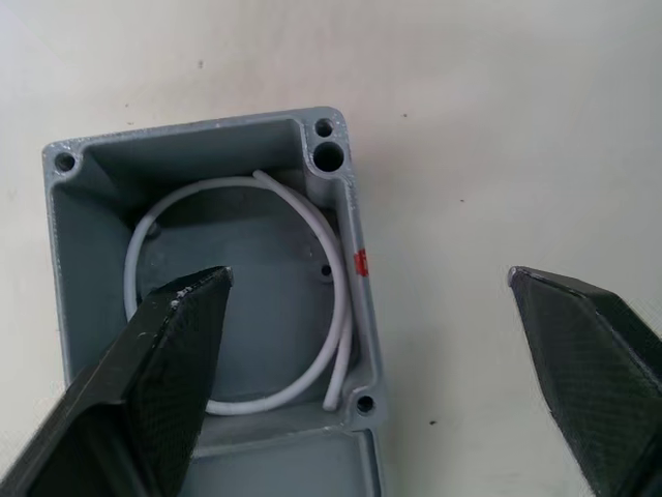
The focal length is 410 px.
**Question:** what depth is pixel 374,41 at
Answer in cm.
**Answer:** I'd say 13.0 centimetres.

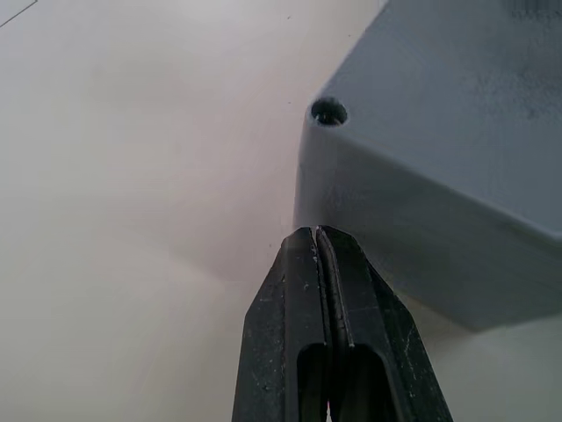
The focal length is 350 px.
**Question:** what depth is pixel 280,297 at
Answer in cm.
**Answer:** I'd say 6.6 centimetres.

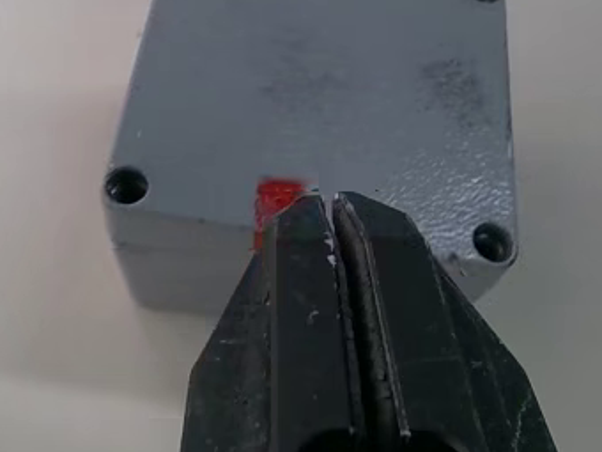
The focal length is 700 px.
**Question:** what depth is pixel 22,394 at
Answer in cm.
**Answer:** I'd say 14.6 centimetres.

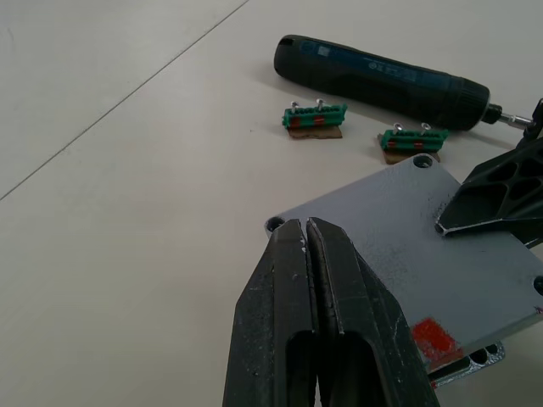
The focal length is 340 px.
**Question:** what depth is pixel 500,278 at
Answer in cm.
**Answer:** I'd say 10.5 centimetres.

